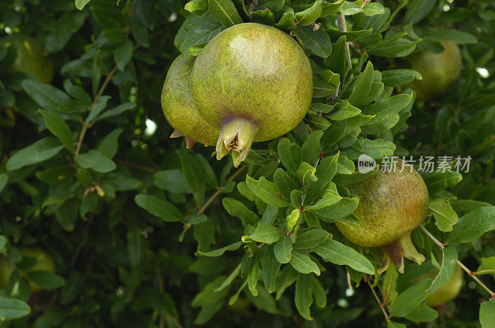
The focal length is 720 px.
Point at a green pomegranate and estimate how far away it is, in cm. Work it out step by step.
Location: (250, 86)
Endpoints: (234, 165), (269, 26)
Span in pixels = √((269 − 234)² + (165 − 26)²) = 143 px
Real span ≈ 9.4 cm
Depth = focal length × real span ÷ span in pixels = 720 × 9.4 ÷ 143 = 47.3 cm
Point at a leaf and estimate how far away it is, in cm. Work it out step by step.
Location: (343, 256)
Endpoints: (317, 246), (374, 269)
Span in pixels = √((374 − 317)² + (269 − 246)²) = 61 px
Real span ≈ 4.4 cm
Depth = focal length × real span ÷ span in pixels = 720 × 4.4 ÷ 61 = 51.9 cm
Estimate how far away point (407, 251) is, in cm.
56.4
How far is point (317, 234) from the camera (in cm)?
52.1
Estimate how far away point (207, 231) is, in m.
0.679
